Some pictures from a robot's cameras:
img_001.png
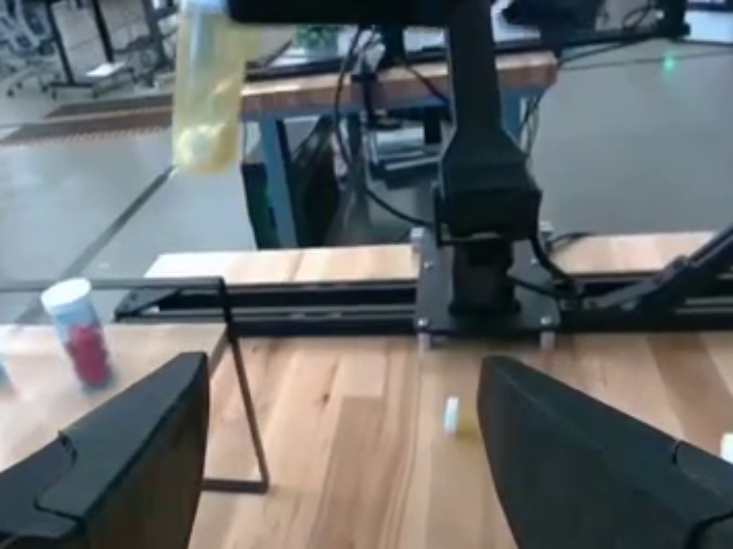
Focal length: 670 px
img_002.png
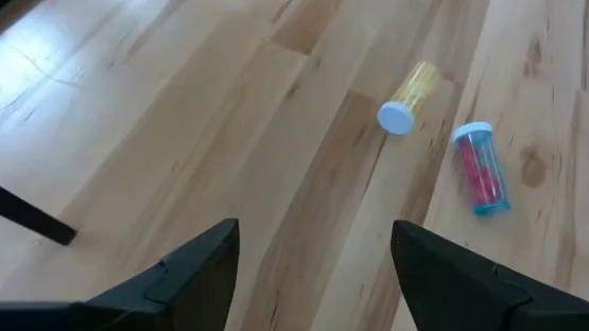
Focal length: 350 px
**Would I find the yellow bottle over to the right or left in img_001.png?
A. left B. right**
A.

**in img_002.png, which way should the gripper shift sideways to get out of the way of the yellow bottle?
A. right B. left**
B.

